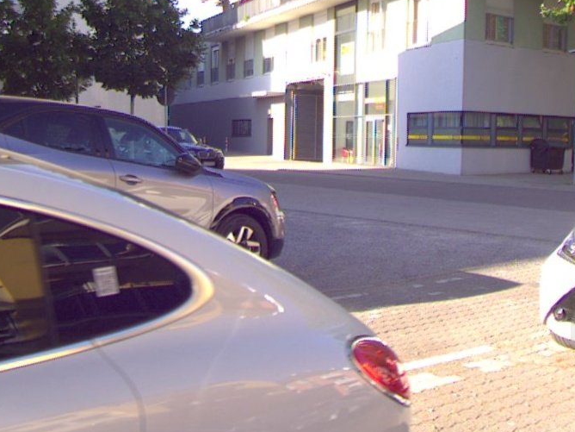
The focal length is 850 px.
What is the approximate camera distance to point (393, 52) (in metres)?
38.4

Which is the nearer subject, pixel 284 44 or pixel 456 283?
pixel 456 283

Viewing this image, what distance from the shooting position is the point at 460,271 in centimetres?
938

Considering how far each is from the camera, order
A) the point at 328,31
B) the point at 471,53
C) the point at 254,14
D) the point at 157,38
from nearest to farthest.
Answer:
the point at 157,38, the point at 471,53, the point at 328,31, the point at 254,14

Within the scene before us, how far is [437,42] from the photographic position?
35.0 m

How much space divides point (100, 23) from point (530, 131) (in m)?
19.0

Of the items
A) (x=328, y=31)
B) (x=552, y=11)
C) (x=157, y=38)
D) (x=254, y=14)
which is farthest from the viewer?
(x=254, y=14)

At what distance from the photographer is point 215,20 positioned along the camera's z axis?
57614 mm

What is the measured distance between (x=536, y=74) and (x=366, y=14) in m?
8.70

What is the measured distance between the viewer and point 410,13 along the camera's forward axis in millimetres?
37141

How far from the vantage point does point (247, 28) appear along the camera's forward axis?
55.2 metres

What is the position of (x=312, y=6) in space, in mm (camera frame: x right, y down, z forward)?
(1340, -10864, 45624)

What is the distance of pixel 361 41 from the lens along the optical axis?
135 ft

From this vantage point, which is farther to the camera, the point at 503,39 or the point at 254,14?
the point at 254,14

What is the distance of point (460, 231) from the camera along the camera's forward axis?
43.1 ft

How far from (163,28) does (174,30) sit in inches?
19.2

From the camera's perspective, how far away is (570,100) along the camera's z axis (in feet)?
126

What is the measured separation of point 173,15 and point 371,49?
51.5ft

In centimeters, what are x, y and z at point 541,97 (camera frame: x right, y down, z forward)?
(1083, -490, 3688)

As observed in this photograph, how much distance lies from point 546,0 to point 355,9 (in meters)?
14.9

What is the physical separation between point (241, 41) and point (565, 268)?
53.1m

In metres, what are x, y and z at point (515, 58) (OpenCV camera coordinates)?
(9.32, -6.27, 35.36)

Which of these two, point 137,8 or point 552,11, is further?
point 552,11
